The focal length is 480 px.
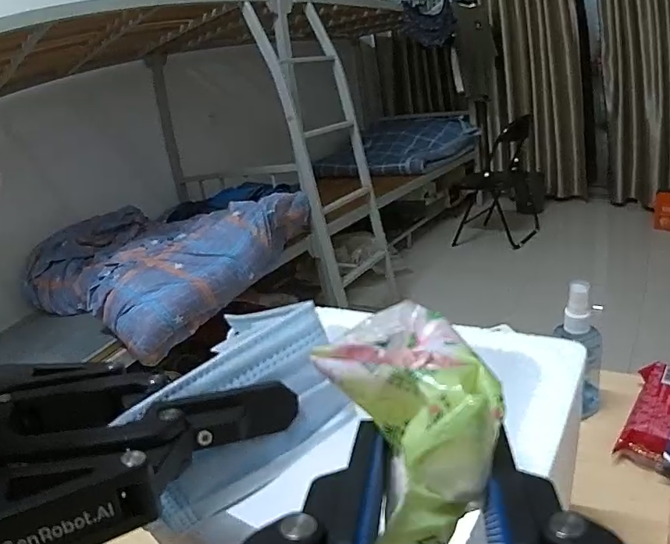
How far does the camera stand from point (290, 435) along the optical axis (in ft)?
0.56

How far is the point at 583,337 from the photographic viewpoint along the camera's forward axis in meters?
0.35

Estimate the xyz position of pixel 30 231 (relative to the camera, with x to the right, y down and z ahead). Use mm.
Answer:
(-1442, -216, 1911)

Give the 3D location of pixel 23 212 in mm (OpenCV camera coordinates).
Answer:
(-1466, -299, 1874)

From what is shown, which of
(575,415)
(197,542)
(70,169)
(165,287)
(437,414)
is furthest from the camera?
(70,169)

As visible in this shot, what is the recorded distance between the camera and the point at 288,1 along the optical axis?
5.719ft

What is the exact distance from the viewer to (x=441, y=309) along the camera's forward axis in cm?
214.6

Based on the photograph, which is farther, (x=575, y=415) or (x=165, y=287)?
(x=165, y=287)

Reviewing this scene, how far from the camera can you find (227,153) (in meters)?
2.82

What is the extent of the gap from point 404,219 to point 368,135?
843 millimetres

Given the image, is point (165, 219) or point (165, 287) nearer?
point (165, 287)

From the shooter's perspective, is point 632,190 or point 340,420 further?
point 632,190

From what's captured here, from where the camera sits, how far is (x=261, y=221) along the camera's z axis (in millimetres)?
1626

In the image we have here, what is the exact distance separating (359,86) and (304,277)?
1.98 m

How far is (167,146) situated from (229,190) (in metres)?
0.66

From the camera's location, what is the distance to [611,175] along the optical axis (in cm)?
302.8

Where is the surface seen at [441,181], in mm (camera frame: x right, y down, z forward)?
(723, -635, 3230)

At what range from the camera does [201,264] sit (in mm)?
1446

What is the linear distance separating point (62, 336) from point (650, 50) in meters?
3.59

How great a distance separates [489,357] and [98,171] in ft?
7.86

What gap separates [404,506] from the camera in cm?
9.2

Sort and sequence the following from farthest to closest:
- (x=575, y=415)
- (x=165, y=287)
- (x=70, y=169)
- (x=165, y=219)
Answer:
1. (x=165, y=219)
2. (x=70, y=169)
3. (x=165, y=287)
4. (x=575, y=415)

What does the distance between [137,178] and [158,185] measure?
13.8 cm
